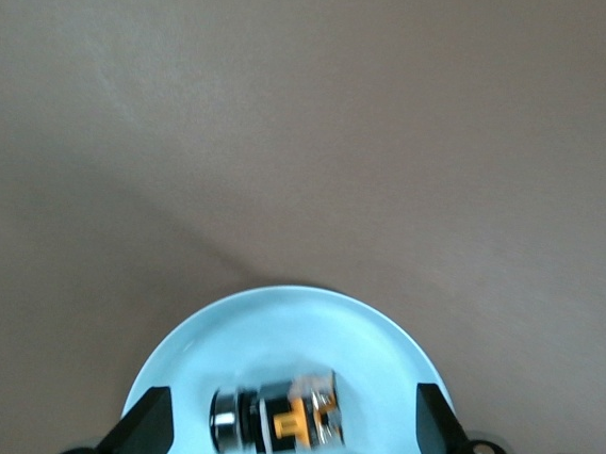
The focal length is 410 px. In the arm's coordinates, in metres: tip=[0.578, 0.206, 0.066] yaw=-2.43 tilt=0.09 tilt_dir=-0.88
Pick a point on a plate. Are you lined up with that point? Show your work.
Plate: pixel (297, 327)
Where the gripper would land: (305, 344)
Gap right in the picture ≈ -0.004 m
Gap up in the picture ≈ 0.010 m
Picture right, in the arm's axes = (cos(yaw), sin(yaw)) = (cos(-2.43), sin(-2.43)) = (-0.757, -0.653)
Picture up, in the arm's axes = (-sin(yaw), cos(yaw)) = (0.653, -0.757)
Move = gap right × picture right + gap up × picture up = -0.004 × (-0.757, -0.653) + 0.010 × (0.653, -0.757) = (0.010, -0.005) m
Goal = tip + move = (0.578, 0.206) + (0.010, -0.005) = (0.588, 0.201) m
Length of the move = √(0.010² + (-0.005)²) = 0.011 m
Lined up (within 0.02 m)? 0.011 < 0.02, so yes
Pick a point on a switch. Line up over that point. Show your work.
Switch: pixel (281, 421)
Where the gripper would land: (305, 344)
Gap right in the picture ≈ -0.011 m
Gap up in the picture ≈ -0.031 m
Picture right, in the arm's axes = (cos(yaw), sin(yaw)) = (cos(-2.43), sin(-2.43)) = (-0.757, -0.653)
Picture up, in the arm's axes = (-sin(yaw), cos(yaw)) = (0.653, -0.757)
Move = gap right × picture right + gap up × picture up = -0.011 × (-0.757, -0.653) + (-0.031) × (0.653, -0.757) = (-0.012, 0.031) m
Goal = tip + move = (0.578, 0.206) + (-0.012, 0.031) = (0.566, 0.237) m
Length of the move = √((-0.012)² + 0.031²) = 0.033 m
Lined up to begin with (within 0.02 m)? 0.033 ≥ 0.02, so no
